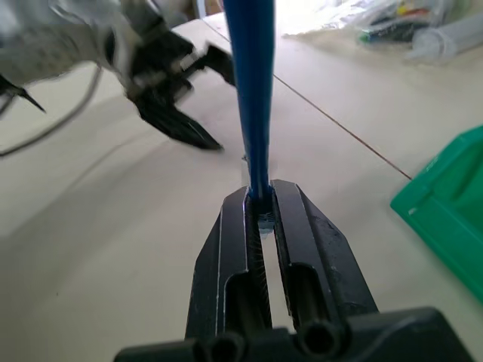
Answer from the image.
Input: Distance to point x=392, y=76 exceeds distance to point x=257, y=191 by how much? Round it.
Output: by 12 inches
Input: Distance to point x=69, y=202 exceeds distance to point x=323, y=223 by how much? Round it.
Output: by 9 inches
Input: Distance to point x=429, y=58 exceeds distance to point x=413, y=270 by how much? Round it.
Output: by 7 inches
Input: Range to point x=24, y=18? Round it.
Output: 9 inches, roughly.
